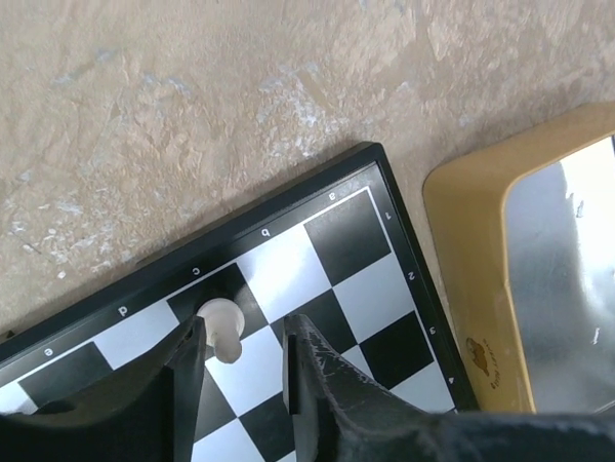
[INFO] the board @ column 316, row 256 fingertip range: 5.2 centimetres
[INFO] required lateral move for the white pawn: Left
